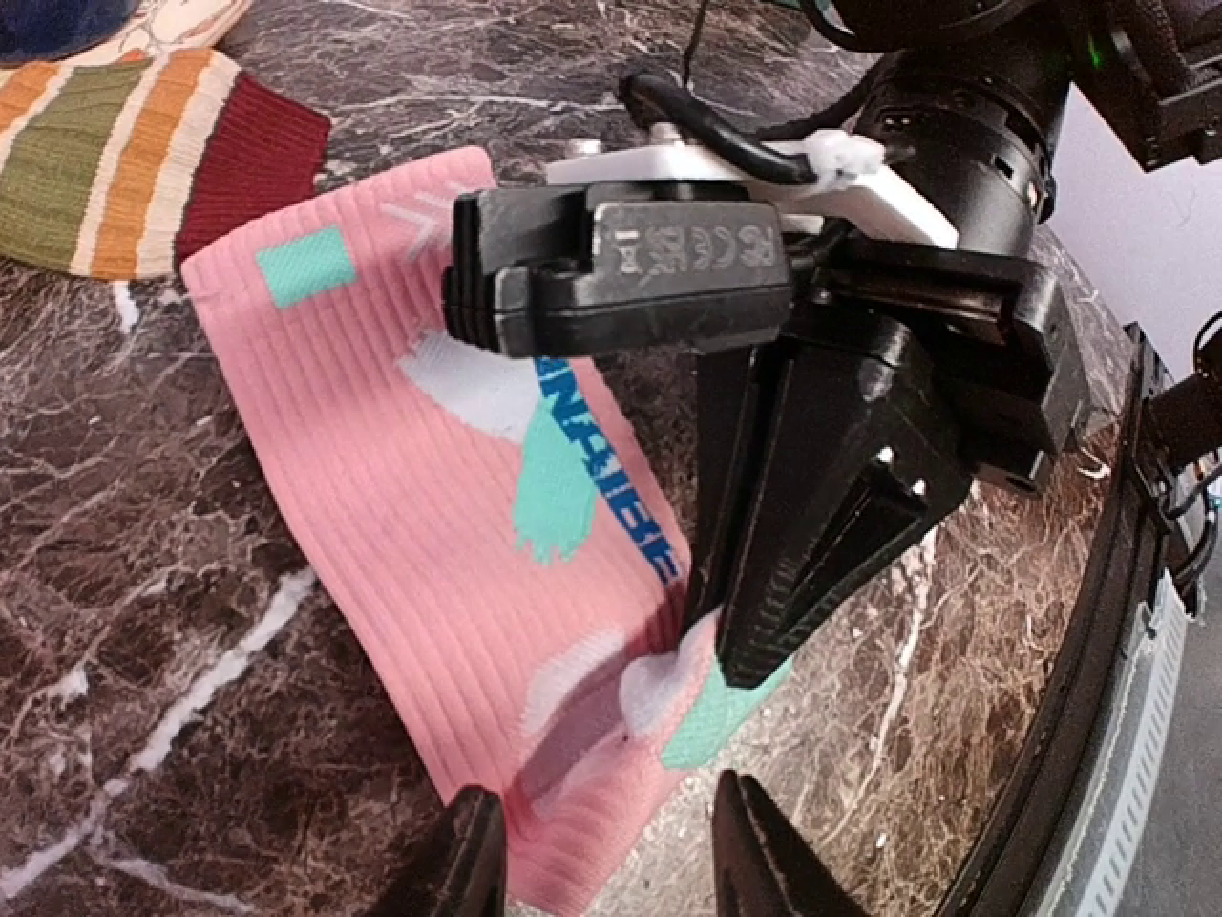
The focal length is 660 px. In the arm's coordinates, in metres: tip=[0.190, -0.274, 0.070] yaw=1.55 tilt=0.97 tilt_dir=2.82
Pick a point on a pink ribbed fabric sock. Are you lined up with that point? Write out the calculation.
Pink ribbed fabric sock: pixel (472, 505)
Spot straight below the gripper: (521, 797)
Error right in the image ≈ -0.013 m
Error up in the image ≈ 0.069 m
Image right, in the arm's axes = (cos(yaw), sin(yaw)) = (cos(1.55), sin(1.55)) = (0.021, 1.000)
Image up, in the arm's axes = (-sin(yaw), cos(yaw)) = (-1.000, 0.021)
Move = error right × image right + error up × image up = -0.013 × (0.021, 1.000) + 0.069 × (-1.000, 0.021) = (-0.069, -0.012) m
Goal = tip + move = (0.190, -0.274) + (-0.069, -0.012) = (0.121, -0.286) m
Length of the move = √((-0.069)² + (-0.012)²) = 0.070 m
Lined up (within 0.02 m)? 0.070 ≥ 0.02, so no
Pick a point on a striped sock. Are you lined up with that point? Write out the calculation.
Striped sock: pixel (134, 163)
Spot straight below the gripper: (521, 797)
Error right in the image ≈ -0.134 m
Error up in the image ≈ 0.153 m
Image right, in the arm's axes = (cos(yaw), sin(yaw)) = (cos(1.55), sin(1.55)) = (0.021, 1.000)
Image up, in the arm's axes = (-sin(yaw), cos(yaw)) = (-1.000, 0.021)
Move = error right × image right + error up × image up = -0.134 × (0.021, 1.000) + 0.153 × (-1.000, 0.021) = (-0.156, -0.131) m
Goal = tip + move = (0.190, -0.274) + (-0.156, -0.131) = (0.034, -0.405) m
Length of the move = √((-0.156)² + (-0.131)²) = 0.204 m
Lined up (within 0.02 m)? 0.204 ≥ 0.02, so no
